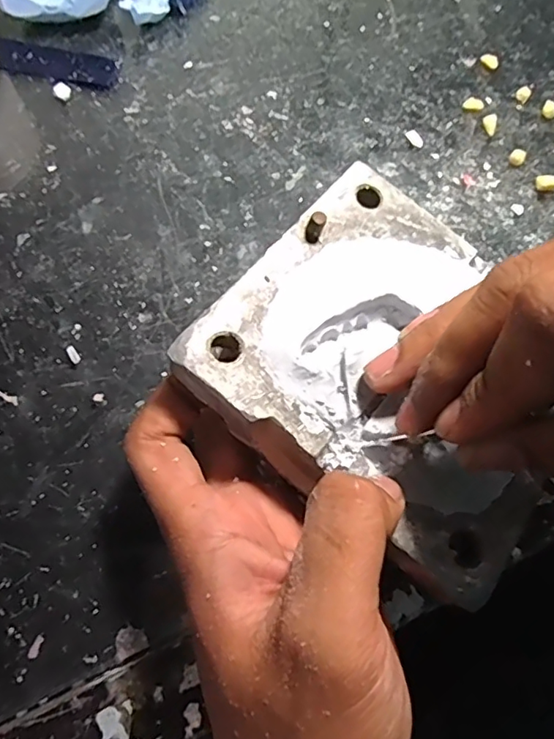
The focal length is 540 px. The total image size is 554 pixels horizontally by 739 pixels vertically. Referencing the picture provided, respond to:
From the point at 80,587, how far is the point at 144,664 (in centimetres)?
3.6

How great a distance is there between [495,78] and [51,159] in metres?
0.259

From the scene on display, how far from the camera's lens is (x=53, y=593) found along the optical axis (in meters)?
0.201

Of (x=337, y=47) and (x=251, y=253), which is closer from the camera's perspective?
(x=251, y=253)

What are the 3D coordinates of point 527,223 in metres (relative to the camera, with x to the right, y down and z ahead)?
(0.128, -0.075, 0.275)

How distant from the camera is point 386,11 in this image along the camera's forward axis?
0.340 m

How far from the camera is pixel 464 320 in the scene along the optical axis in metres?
0.140

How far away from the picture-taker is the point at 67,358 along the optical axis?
236 millimetres

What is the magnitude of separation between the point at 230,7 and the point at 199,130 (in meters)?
0.106

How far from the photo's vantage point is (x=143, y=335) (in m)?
0.243

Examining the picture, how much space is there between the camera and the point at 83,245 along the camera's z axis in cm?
26.1

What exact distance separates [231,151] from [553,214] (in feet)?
0.564

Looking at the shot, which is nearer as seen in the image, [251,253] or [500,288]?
[500,288]

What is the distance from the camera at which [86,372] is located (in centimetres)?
23.5

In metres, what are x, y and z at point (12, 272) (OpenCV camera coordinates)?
(-0.126, -0.046, 0.253)

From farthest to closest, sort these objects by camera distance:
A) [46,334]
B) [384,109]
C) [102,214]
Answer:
[384,109] → [102,214] → [46,334]

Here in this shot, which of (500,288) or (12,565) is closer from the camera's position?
(500,288)

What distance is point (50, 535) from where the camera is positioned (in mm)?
207

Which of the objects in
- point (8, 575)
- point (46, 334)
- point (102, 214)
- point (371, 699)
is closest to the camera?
point (371, 699)

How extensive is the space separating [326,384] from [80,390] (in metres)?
0.115

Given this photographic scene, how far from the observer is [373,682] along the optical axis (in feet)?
0.412

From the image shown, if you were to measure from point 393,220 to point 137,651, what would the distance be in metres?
0.188

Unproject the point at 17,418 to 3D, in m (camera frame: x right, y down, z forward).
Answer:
(-0.109, 0.021, 0.225)
